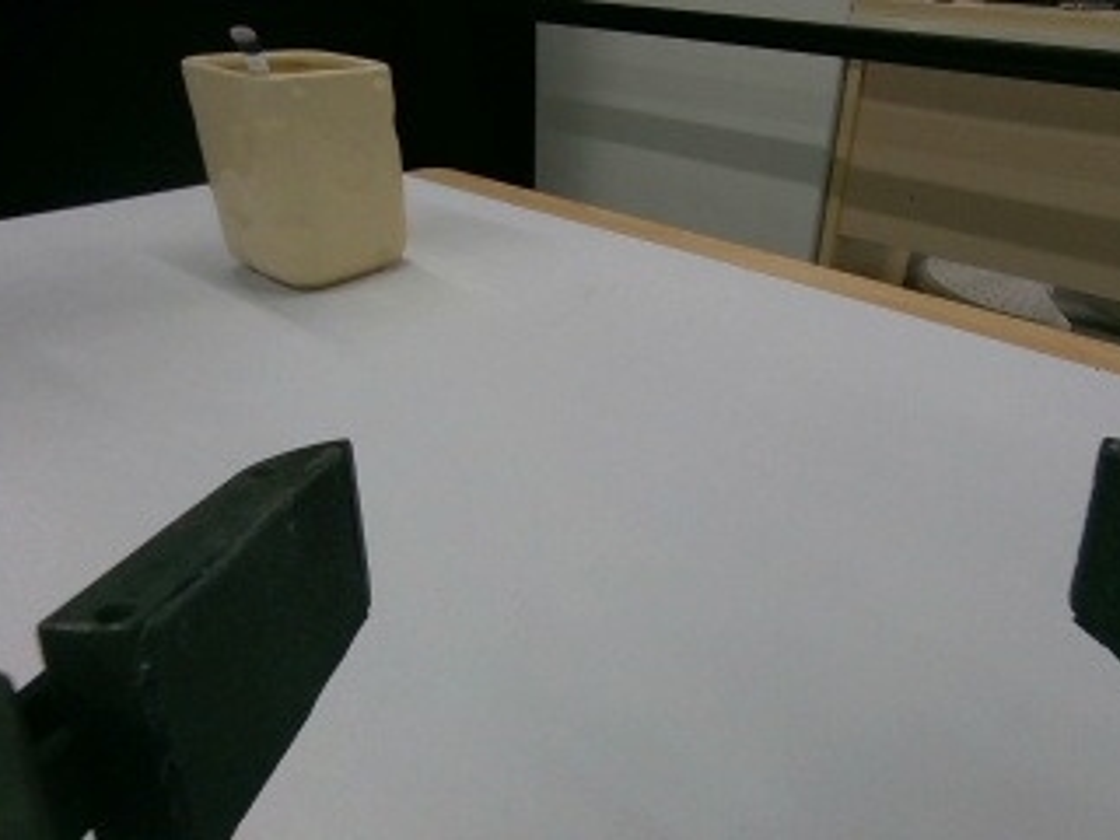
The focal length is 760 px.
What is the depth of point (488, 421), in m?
0.311
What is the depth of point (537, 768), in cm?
17.8
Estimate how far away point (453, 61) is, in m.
1.252
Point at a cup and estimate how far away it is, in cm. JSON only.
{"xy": [295, 134], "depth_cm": 37.1}
